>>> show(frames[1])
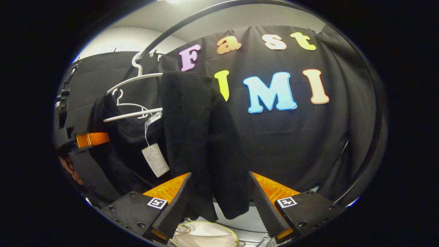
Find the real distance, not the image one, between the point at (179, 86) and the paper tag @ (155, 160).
~0.21 m
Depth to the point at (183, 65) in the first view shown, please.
~0.98 m
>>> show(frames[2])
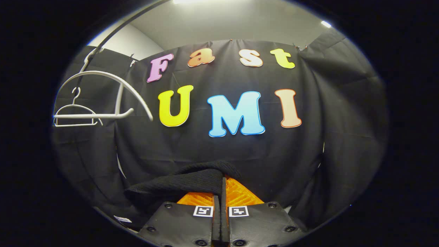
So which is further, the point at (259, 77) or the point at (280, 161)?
The point at (259, 77)
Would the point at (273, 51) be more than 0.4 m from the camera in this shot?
Yes
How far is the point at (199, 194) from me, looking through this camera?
~0.09 m
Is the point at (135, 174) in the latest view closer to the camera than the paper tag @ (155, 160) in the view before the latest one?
No
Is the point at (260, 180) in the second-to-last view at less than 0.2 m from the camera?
Yes
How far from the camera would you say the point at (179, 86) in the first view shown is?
~0.21 m
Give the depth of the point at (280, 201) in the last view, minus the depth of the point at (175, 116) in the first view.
0.41 m
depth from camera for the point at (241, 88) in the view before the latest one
~0.78 m
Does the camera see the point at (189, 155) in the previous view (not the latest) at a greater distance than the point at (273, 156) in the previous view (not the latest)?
No
